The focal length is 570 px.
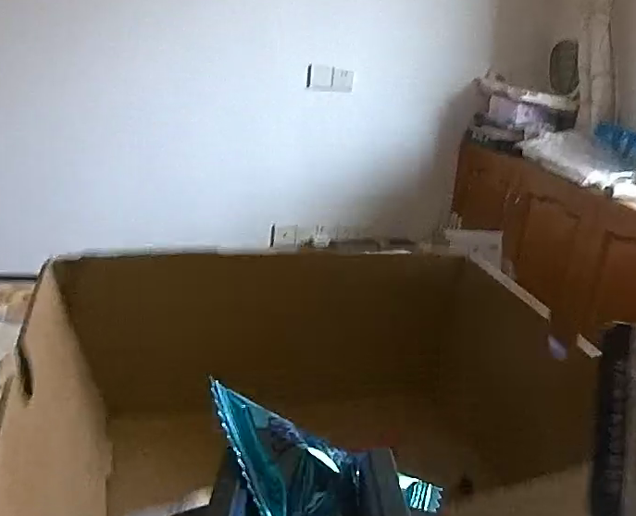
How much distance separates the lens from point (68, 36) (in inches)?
64.03

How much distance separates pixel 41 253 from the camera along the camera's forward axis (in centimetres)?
185.5

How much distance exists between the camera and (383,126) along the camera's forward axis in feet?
6.98

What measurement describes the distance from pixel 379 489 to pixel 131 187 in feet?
6.34

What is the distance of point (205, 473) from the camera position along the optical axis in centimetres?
34.5

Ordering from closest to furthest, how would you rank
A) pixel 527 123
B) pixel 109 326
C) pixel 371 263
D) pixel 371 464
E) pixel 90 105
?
pixel 371 464
pixel 109 326
pixel 371 263
pixel 90 105
pixel 527 123

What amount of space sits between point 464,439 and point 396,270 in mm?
138

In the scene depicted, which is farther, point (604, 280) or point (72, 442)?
point (604, 280)

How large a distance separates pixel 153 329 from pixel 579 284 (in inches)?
63.28

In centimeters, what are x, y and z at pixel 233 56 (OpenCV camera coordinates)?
(-28.3, -69.3, 184.6)

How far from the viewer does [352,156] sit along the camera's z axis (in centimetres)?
213.1

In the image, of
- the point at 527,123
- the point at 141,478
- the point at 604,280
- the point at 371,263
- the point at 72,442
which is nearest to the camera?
the point at 72,442

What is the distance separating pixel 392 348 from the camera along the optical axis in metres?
0.43

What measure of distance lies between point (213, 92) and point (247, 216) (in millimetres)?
478

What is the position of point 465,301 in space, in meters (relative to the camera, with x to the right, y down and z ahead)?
(0.111, 0.032, 0.418)

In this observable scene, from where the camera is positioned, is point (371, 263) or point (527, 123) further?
point (527, 123)

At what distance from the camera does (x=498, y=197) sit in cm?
205.3

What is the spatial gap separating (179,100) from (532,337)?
5.633 feet

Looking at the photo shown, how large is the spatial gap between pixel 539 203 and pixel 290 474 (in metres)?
1.91

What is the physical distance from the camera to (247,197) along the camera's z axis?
2056mm

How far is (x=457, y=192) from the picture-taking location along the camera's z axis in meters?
2.30

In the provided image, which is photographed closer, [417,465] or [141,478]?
[141,478]

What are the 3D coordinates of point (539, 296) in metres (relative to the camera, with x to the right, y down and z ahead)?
(0.764, 0.120, 1.858)
